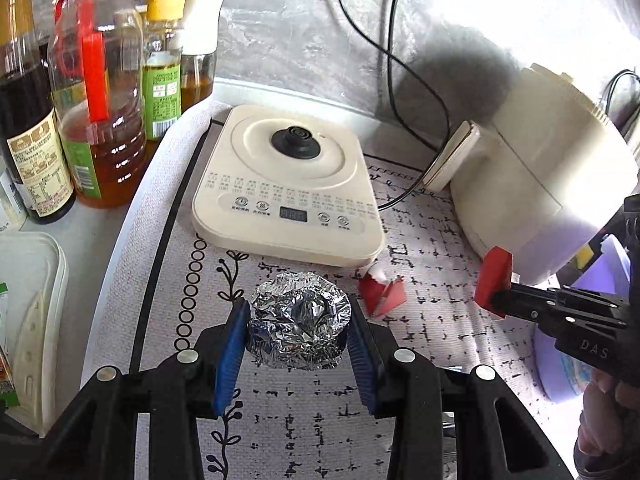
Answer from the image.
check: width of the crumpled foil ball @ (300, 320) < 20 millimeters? No.
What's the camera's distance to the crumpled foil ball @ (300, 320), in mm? 106 millimeters.
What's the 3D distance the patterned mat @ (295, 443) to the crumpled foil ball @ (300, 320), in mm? 111 millimeters.
